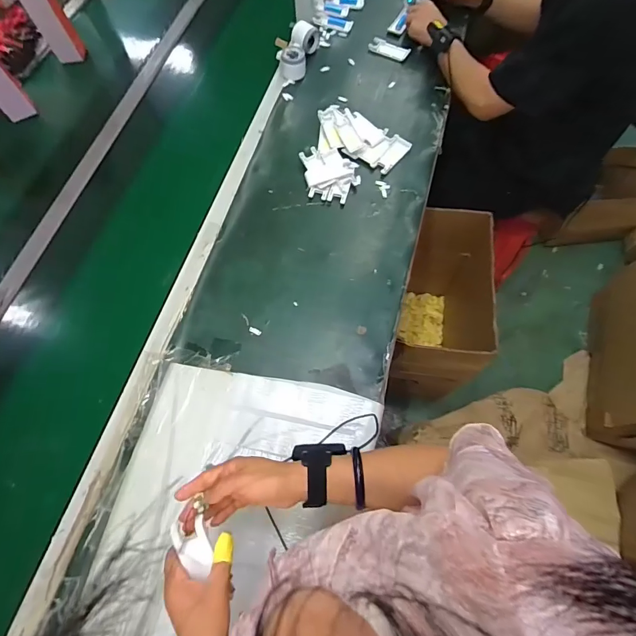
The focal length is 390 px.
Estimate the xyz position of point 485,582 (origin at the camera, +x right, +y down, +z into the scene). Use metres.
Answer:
(0.086, 0.136, 0.200)

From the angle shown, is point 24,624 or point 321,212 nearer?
point 24,624

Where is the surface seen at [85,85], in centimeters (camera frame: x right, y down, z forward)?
(-61.4, -61.6, 102.9)

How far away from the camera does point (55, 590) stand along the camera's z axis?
1.917ft

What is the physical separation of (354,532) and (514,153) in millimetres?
1011

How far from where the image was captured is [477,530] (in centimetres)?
21.3

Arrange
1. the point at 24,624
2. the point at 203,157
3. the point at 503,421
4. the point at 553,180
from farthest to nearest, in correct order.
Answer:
the point at 503,421 → the point at 553,180 → the point at 203,157 → the point at 24,624

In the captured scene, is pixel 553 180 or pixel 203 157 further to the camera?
pixel 553 180

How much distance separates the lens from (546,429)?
1.278 meters

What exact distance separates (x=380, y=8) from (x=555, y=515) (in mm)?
1272

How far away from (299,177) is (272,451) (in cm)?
57.3

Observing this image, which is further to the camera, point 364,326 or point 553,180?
point 553,180

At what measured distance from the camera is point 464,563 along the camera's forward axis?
212 millimetres

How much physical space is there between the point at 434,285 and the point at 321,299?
2.635 ft

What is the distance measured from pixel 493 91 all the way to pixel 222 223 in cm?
63.5

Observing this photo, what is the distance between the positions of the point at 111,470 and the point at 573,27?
3.823ft

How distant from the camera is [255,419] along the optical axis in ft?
2.216

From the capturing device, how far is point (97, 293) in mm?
770

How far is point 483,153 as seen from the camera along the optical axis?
105.3cm

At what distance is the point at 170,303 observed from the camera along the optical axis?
2.487ft

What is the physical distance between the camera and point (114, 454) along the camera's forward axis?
2.142 ft

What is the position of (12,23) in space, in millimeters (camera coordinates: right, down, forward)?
(-859, -830, 1095)

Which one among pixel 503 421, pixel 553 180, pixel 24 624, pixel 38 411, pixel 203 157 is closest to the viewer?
pixel 24 624
